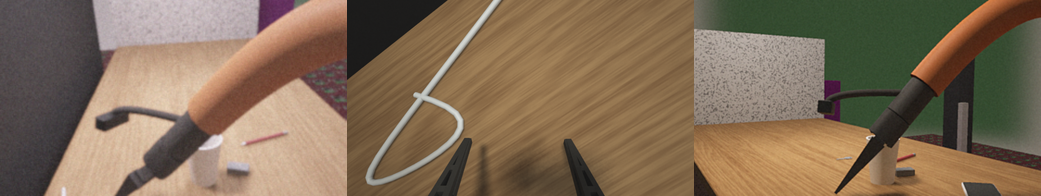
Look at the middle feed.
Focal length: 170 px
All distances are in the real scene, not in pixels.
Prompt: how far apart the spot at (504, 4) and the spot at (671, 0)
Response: 15.8cm

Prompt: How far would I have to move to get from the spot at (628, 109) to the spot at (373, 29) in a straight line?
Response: 38.2cm

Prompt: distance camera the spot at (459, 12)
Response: 18.6cm

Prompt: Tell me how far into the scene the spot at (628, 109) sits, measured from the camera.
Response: 15.0cm

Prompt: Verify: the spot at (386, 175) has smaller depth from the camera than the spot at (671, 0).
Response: no

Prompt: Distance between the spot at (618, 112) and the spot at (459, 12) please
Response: 19.5cm

